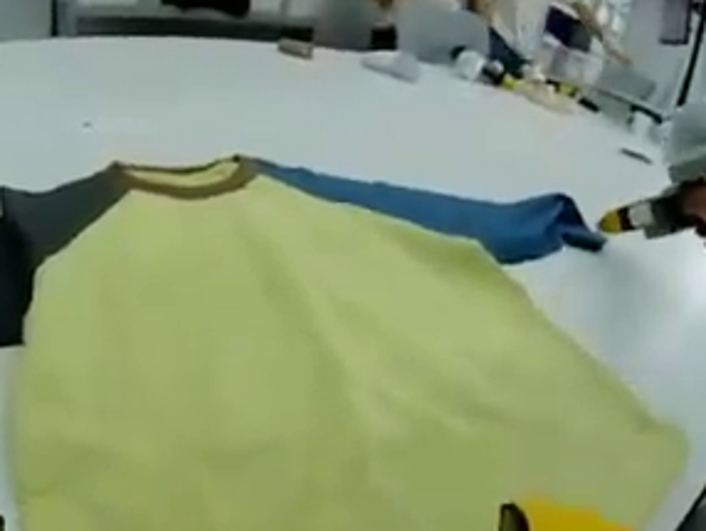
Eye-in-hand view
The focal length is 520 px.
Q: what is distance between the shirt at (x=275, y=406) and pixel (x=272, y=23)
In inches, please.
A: 92.8 in
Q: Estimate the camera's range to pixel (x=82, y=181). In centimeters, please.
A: 38.0 cm
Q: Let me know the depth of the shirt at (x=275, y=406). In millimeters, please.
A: 244 mm
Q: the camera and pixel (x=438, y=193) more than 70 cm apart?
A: nope
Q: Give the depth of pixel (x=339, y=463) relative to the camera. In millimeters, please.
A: 226 mm
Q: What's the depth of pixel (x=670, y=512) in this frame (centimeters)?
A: 24.3 cm
